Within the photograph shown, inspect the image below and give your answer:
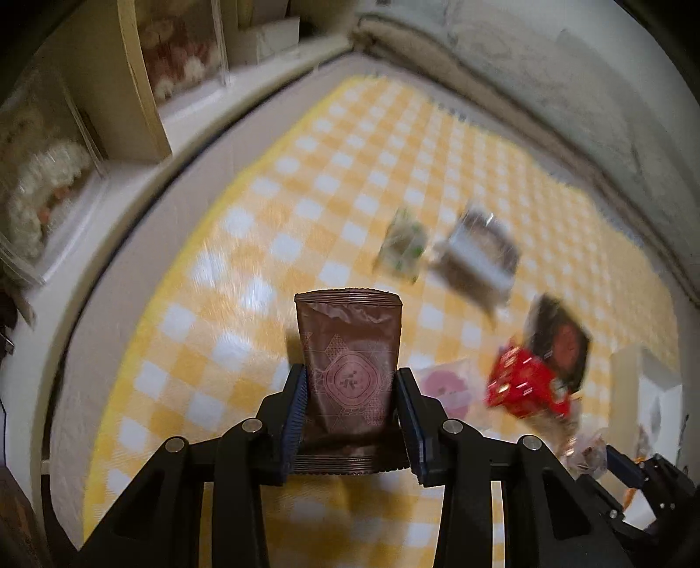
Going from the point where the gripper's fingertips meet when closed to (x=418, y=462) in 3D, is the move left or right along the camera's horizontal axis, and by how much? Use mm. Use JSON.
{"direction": "right", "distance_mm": 20}

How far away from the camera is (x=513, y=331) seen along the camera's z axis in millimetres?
212

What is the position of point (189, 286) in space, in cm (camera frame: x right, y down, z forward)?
(-10.4, -1.0, 15.7)

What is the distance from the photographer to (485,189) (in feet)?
0.93

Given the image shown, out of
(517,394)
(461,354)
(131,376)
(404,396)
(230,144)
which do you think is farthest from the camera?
(230,144)

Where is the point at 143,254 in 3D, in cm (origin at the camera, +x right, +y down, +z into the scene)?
(-15.5, -3.6, 16.1)

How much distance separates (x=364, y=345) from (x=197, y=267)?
0.416 ft

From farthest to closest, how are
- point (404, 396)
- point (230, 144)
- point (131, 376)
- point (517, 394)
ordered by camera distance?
point (230, 144) → point (517, 394) → point (131, 376) → point (404, 396)

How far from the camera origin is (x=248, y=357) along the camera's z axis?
0.506ft

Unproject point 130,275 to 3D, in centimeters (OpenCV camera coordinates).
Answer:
(-16.1, -1.9, 15.3)

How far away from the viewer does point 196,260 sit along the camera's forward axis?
0.16 m

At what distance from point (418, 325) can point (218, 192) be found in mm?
187

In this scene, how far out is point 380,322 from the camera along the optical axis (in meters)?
0.11

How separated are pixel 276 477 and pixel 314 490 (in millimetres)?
97

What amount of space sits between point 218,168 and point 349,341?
206 millimetres

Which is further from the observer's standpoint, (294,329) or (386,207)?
(386,207)

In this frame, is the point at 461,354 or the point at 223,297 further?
the point at 461,354

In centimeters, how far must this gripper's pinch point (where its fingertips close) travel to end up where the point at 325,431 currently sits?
3.4

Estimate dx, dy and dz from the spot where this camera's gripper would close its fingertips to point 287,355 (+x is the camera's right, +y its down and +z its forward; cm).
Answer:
(-3.7, -0.2, 3.0)

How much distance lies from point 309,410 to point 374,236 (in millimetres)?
148

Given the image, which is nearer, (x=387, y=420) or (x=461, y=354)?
(x=387, y=420)

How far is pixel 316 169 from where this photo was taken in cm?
22.2

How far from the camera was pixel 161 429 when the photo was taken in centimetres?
12.2

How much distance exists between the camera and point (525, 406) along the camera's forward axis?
0.535 feet

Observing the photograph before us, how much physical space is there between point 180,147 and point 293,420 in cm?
28.1

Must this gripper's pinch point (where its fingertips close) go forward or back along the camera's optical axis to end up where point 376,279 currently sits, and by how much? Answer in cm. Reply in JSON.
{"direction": "forward", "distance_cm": 6.7}

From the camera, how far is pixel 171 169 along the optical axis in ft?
0.68
